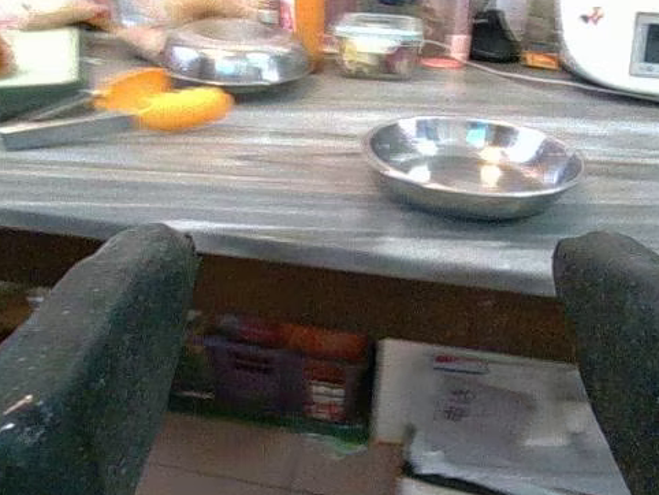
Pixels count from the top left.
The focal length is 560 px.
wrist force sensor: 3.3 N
What's the z-distance of the spot at pixel column 574, row 63 from the camera? Use inches. Tell me briefly.
Answer: About 25.6 inches.
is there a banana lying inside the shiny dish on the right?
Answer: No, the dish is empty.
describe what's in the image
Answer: A cluttered counter with a streaky grey top holds a shallow shiny metal bowl, some orange-handled items and a clear container, with crates and boxes stored underneath.
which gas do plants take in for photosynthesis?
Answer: Carbon dioxide
Is the spot at pixel column 90, row 477 more remote from the camera than the steel bowl seen at column 473, row 163? True or false?
Answer: false
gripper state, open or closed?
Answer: Open
Checking: how far is the steel bowl seen at column 473, row 163 from the spot at pixel column 43, row 315? Use inches. Tell me briefly.
Answer: About 16.2 inches apart.
Along the viewing direction, how far away is the spot at pixel column 579, row 285? Use inches. Tell me briefly.
Answer: Depth: 3.7 inches.
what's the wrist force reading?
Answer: The wrist force sensor reads 3.3 N.
